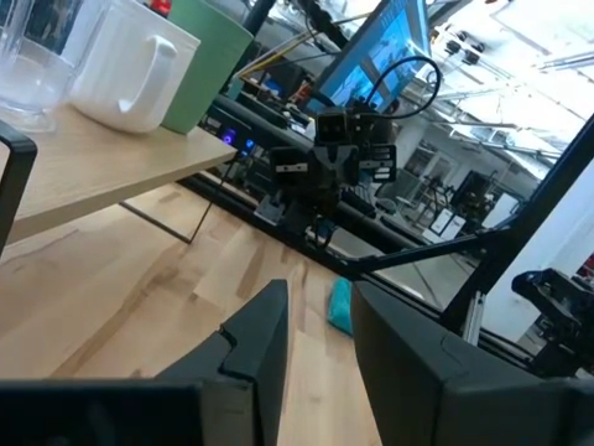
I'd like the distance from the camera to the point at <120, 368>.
Roughly 0.281 m.
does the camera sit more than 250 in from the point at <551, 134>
No.
